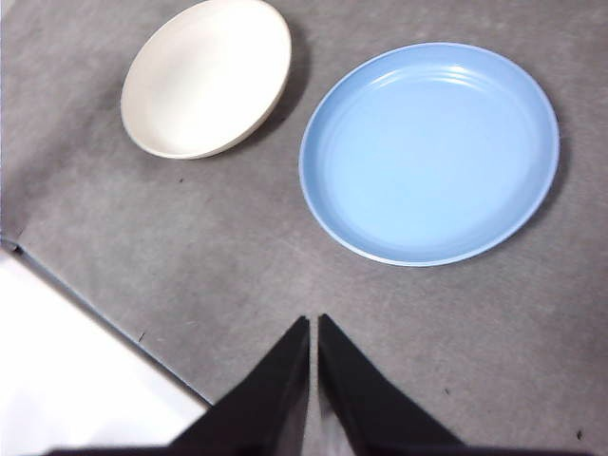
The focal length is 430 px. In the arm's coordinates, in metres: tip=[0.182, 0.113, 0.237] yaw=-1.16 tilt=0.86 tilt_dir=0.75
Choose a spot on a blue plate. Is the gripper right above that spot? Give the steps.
Blue plate: pixel (429, 153)
Going straight down, the gripper lands at: (418, 387)
Offset right in the picture ≈ 0.028 m
Offset up in the picture ≈ 0.185 m
Picture right, in the arm's axes = (cos(yaw), sin(yaw)) = (cos(-1.16), sin(-1.16)) = (0.399, -0.917)
Picture up, in the arm's axes = (-sin(yaw), cos(yaw)) = (0.917, 0.399)
Move = offset right * picture right + offset up * picture up = 0.028 * (0.399, -0.917) + 0.185 * (0.917, 0.399) = (0.181, 0.048) m
Target = tip + move = (0.182, 0.113) + (0.181, 0.048) = (0.363, 0.161) m
Length of the move = sqrt(0.181^2 + 0.048^2) = 0.187 m
Lined up (within 0.02 m)? 0.187 >= 0.02, so no
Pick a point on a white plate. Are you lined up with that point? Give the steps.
White plate: pixel (207, 78)
Going straight down, the gripper lands at: (418, 387)
Offset right in the picture ≈ -0.194 m
Offset up in the picture ≈ 0.319 m
Picture right, in the arm's axes = (cos(yaw), sin(yaw)) = (cos(-1.16), sin(-1.16)) = (0.399, -0.917)
Picture up, in the arm's axes = (-sin(yaw), cos(yaw)) = (0.917, 0.399)
Move = offset right * picture right + offset up * picture up = -0.194 * (0.399, -0.917) + 0.319 * (0.917, 0.399) = (0.215, 0.305) m
Target = tip + move = (0.182, 0.113) + (0.215, 0.305) = (0.397, 0.418) m
Length of the move = sqrt(0.215^2 + 0.305^2) = 0.373 m
Lined up (within 0.02 m)? 0.373 >= 0.02, so no
